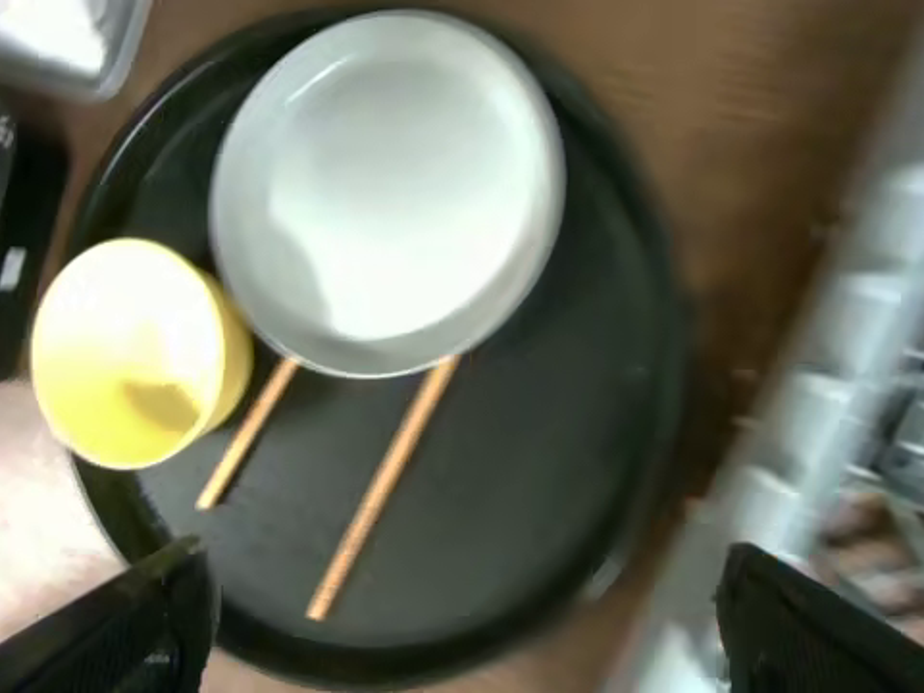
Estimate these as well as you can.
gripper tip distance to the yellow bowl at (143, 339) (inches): 13
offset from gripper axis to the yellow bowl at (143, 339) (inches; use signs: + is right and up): [-8, -3]
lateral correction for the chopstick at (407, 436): left
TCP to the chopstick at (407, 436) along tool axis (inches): 8
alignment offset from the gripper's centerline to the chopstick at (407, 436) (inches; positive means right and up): [-1, -4]
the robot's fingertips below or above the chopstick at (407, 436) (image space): below
